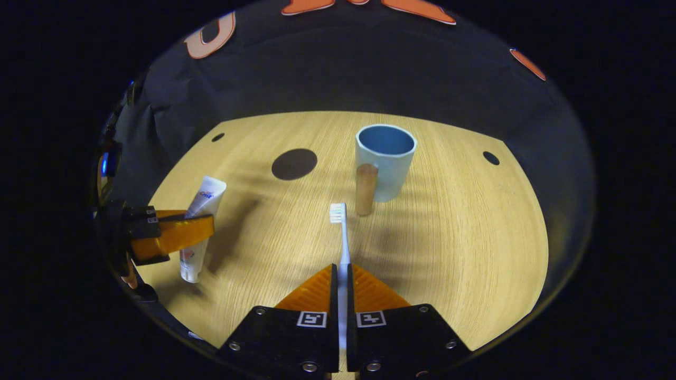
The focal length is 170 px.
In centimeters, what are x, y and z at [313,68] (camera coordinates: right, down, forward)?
(-7.0, -38.9, 33.5)

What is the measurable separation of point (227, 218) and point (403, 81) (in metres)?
0.549

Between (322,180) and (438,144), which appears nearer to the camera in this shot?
(322,180)

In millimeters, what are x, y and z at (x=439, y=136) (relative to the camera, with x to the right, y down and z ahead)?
(282, -186, 390)

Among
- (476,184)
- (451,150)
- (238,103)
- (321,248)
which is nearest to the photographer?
(321,248)

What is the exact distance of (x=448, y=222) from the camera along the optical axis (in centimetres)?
23.5

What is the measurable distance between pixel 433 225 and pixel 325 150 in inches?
10.65

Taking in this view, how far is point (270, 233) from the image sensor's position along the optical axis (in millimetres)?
241

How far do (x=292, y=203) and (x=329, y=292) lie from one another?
0.654 ft

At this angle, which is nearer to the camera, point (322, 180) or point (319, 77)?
point (322, 180)

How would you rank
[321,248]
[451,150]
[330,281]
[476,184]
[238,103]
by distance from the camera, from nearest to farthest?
[330,281] → [321,248] → [476,184] → [451,150] → [238,103]

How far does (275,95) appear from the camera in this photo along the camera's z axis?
0.439 m

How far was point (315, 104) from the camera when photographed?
0.474 metres

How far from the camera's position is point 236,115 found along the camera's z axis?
52.7cm

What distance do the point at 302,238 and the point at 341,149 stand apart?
0.227 m

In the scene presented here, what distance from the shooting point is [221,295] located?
0.170m

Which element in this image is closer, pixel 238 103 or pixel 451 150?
pixel 451 150

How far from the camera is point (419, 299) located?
16.7 cm

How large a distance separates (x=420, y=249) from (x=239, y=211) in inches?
12.15

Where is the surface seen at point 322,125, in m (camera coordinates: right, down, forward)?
(-0.047, -0.214, 0.429)

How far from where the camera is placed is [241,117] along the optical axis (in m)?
0.540

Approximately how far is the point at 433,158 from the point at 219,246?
47.3 cm

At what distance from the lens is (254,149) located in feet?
1.256
